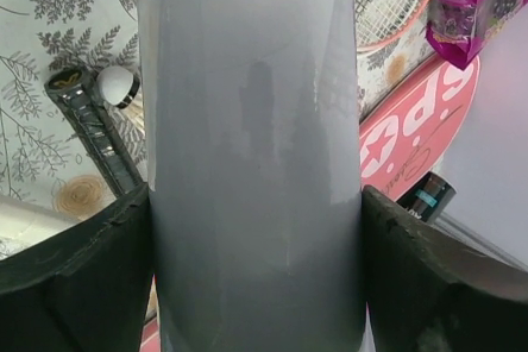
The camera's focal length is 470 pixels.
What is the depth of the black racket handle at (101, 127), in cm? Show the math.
Physical size ≈ 2.5 cm
Edges: (79, 139), (114, 122)
Size in the image = √((114 − 79)² + (139 − 122)²) = 39 px
Distance from the camera = focal length × physical size / size in the image = 470 × 2.5 / 39 = 30.1 cm
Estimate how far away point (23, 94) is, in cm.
29.5
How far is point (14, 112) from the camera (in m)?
0.297
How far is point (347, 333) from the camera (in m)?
0.120
